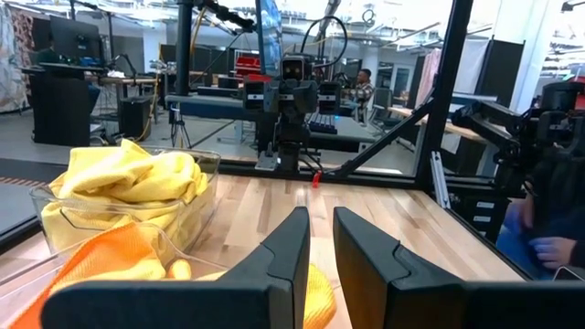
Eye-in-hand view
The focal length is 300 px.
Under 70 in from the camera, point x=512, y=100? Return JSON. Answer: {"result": false}
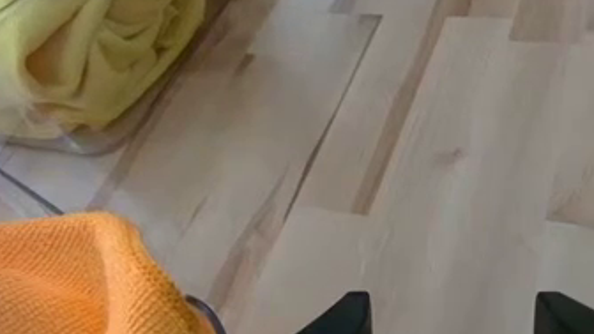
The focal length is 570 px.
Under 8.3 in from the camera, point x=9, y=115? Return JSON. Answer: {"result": false}
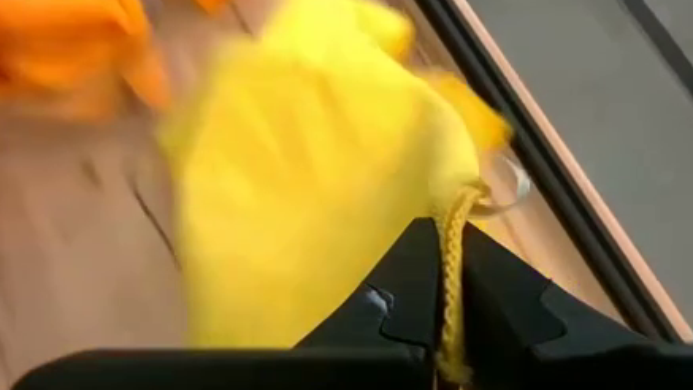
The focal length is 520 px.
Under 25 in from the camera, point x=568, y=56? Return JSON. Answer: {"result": false}
